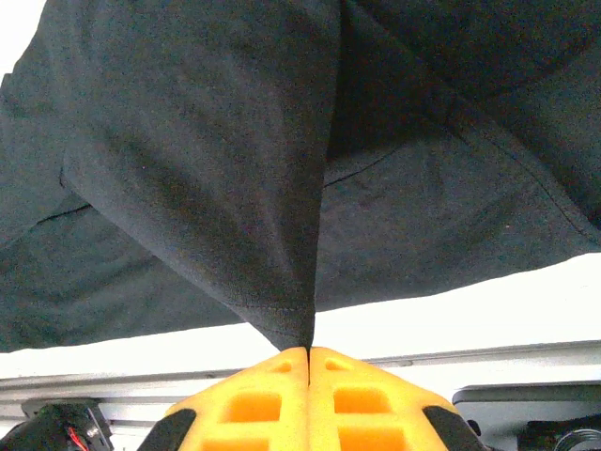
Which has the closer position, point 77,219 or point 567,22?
point 567,22

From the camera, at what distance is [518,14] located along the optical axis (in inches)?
5.58

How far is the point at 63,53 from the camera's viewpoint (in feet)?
0.819

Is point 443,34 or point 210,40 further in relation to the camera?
point 210,40

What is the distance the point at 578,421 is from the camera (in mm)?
175

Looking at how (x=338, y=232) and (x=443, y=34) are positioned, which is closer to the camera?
(x=443, y=34)

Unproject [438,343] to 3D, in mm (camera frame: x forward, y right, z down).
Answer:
(202, 74, 65)

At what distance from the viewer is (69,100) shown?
25.1 centimetres

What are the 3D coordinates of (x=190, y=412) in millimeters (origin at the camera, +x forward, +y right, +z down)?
(62, -19, 32)

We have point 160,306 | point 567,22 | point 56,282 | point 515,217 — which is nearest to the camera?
point 567,22

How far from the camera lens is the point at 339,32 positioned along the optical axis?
17.0 cm

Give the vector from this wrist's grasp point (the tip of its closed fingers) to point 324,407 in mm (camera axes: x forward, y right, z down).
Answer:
(-31, 2, -4)

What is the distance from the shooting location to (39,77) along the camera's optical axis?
0.893ft

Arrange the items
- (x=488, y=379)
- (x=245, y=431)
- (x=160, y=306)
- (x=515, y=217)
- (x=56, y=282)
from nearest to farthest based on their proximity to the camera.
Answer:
(x=245, y=431) → (x=515, y=217) → (x=488, y=379) → (x=160, y=306) → (x=56, y=282)

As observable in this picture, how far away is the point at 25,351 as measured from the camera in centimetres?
47.7

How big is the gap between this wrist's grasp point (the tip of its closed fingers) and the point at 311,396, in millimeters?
27

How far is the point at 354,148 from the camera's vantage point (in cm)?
18.8

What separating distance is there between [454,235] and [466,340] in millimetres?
61

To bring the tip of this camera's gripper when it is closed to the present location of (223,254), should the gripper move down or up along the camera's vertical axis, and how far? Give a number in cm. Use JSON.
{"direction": "up", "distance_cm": 2.3}

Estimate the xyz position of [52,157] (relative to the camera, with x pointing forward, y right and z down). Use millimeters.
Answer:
(276, -191, -52)

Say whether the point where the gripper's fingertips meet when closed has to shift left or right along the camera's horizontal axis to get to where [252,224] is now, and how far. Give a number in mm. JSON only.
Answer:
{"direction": "left", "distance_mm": 23}

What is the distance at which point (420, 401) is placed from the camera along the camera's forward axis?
6.4 centimetres

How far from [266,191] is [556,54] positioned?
12.6 centimetres

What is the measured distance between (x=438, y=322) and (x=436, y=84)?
122 mm

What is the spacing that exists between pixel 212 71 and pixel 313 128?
6.3cm

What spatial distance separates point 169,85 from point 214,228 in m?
0.094

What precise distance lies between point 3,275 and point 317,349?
1.529ft
